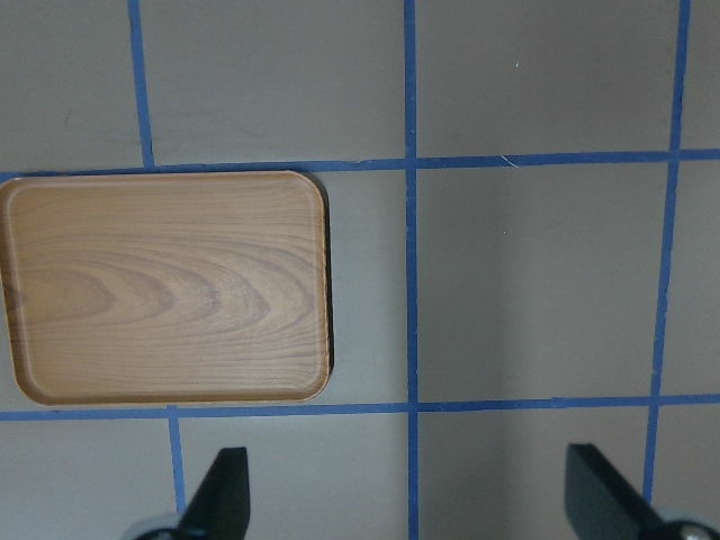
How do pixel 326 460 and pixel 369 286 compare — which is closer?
pixel 369 286

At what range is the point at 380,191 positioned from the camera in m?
0.49

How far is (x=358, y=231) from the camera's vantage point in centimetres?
49.3

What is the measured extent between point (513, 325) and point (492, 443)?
126 millimetres

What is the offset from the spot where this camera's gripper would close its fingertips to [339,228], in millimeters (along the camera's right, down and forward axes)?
(-36, -96, 332)

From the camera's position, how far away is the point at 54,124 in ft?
1.56

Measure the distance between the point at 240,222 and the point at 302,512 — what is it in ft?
1.01

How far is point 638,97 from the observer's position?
1.541 ft

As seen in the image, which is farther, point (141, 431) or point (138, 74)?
point (141, 431)

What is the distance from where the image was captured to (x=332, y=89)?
0.47m

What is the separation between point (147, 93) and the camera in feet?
1.55

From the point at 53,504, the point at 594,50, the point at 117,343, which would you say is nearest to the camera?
the point at 594,50

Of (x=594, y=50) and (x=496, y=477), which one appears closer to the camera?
(x=594, y=50)

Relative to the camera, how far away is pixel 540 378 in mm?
517

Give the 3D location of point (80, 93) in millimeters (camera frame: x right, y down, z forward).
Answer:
(-258, -159, 471)

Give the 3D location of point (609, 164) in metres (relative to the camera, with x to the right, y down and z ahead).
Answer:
(0.226, -0.096, 0.480)

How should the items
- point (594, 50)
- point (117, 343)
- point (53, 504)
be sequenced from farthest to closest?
point (53, 504)
point (117, 343)
point (594, 50)

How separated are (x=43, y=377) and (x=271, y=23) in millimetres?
408

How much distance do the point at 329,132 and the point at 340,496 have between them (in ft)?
1.21

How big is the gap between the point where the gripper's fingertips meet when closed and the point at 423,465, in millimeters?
403

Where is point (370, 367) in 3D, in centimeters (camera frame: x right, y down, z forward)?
(0.6, 9.8, 51.6)

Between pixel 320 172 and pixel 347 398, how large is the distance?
224 millimetres

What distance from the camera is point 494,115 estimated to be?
1.553 ft

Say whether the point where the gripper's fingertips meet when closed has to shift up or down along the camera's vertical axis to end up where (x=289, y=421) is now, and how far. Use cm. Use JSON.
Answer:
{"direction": "down", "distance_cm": 9.6}

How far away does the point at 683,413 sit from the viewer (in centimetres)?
52.3

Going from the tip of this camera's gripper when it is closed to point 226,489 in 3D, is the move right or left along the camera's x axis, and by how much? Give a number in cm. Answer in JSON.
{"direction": "left", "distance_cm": 4.5}

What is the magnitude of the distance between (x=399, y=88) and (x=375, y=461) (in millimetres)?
367
